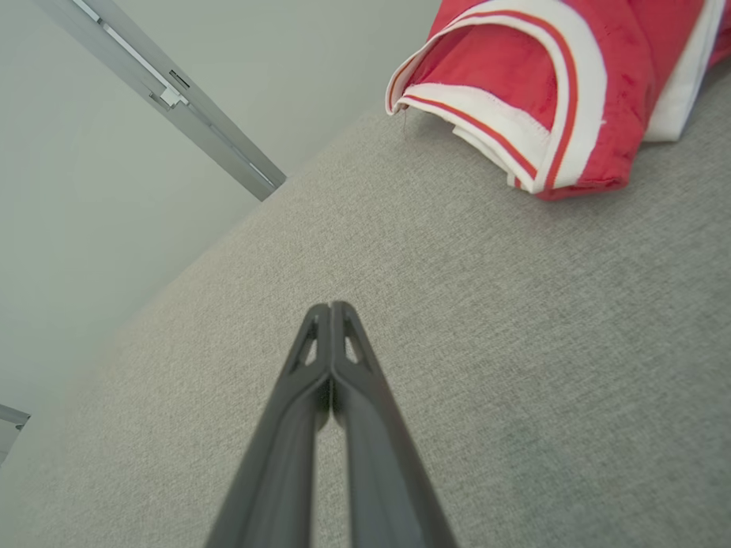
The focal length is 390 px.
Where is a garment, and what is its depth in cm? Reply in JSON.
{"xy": [561, 80], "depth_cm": 16.9}
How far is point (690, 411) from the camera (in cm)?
11.8
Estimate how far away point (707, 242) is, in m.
0.136
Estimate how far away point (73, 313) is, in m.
0.801
